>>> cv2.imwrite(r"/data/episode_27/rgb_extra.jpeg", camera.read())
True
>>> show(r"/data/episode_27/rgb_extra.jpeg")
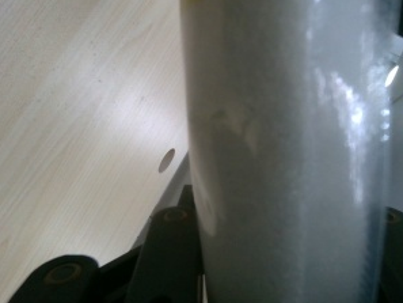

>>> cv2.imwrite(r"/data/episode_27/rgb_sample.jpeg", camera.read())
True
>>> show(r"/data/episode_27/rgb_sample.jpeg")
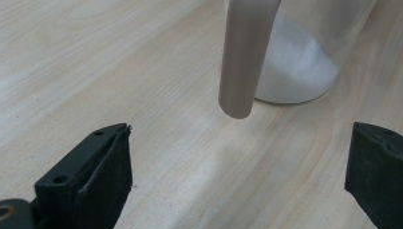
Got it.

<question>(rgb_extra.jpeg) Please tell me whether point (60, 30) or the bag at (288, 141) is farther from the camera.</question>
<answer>point (60, 30)</answer>
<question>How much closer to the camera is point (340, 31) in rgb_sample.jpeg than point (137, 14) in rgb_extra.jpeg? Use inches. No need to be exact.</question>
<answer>5 inches</answer>
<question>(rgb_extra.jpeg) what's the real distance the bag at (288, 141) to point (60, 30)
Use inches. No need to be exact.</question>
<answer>8 inches</answer>
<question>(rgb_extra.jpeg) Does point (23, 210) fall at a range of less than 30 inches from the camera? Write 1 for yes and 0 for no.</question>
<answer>1</answer>
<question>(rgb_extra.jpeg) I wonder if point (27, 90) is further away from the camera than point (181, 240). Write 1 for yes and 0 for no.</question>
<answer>1</answer>
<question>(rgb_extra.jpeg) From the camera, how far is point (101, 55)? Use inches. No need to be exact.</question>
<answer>10 inches</answer>
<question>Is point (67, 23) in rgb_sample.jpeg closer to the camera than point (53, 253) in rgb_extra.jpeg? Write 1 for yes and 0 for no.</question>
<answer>1</answer>
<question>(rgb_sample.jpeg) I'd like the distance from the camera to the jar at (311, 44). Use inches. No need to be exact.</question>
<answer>6 inches</answer>
